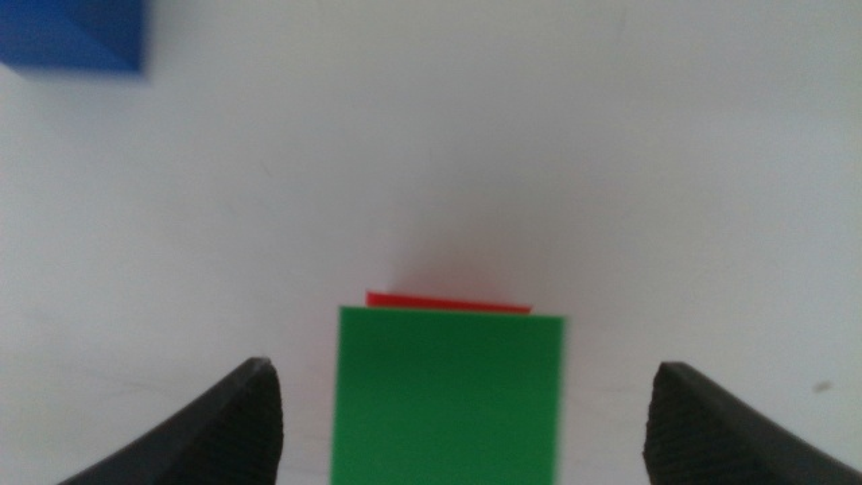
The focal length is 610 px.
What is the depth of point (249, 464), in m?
0.106
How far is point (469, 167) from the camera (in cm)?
24.0
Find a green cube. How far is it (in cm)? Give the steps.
Pixel: (447, 390)
Opposite edges: (337, 395), (558, 404)
Size in pixels = √((558 − 337)² + (404 − 395)²) = 221 px
Actual size ≈ 5.1 cm
Depth = focal length × actual size / size in pixels = 610 × 5.1 / 221 = 14.1 cm
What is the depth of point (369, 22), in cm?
24.5
